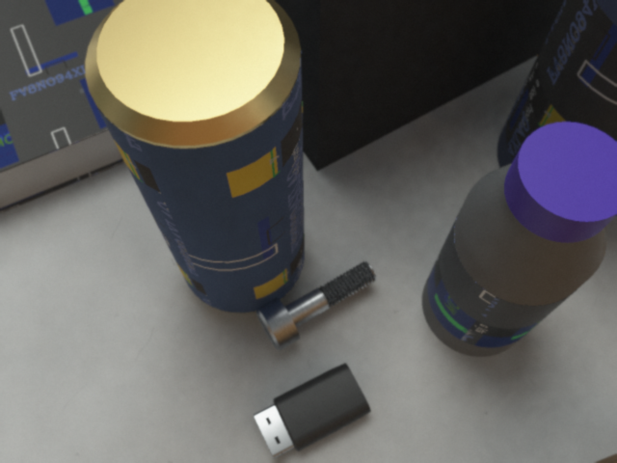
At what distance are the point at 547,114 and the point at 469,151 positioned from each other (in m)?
0.059

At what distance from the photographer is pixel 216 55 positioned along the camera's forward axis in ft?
0.489

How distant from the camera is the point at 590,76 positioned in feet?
0.687

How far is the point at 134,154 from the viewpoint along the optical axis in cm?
15.5

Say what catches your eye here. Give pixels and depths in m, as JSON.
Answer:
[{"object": "plug", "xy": [312, 411], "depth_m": 0.234}, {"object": "bolt", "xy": [310, 305], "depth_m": 0.248}]

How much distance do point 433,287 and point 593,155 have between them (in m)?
0.089

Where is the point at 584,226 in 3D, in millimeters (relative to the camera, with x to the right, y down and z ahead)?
(70, -1, 159)

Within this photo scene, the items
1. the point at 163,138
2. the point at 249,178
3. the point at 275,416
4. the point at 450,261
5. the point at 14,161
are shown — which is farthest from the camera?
the point at 14,161

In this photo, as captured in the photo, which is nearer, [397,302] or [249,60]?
[249,60]

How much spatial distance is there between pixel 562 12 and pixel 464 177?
0.289ft

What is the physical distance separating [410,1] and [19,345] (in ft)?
0.667

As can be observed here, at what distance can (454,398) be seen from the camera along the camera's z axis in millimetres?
247

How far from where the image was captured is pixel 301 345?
25.6 cm

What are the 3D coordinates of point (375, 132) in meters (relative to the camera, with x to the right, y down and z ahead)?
(0.031, -0.046, 0.290)

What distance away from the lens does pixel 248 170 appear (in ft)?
0.523

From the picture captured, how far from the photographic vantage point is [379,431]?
9.50 inches

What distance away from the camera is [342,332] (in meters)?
0.258
